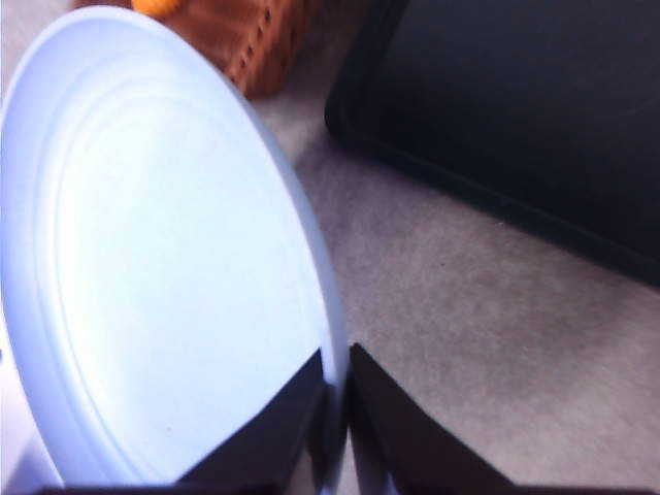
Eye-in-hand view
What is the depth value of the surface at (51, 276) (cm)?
approx. 21.6 centimeters
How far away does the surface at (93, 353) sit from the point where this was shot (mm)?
approx. 213 millimeters
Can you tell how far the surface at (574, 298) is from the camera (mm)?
approx. 221 millimeters
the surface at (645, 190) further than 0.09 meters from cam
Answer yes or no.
yes
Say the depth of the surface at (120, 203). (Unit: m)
approx. 0.186 meters
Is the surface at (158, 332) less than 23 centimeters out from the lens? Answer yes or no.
yes
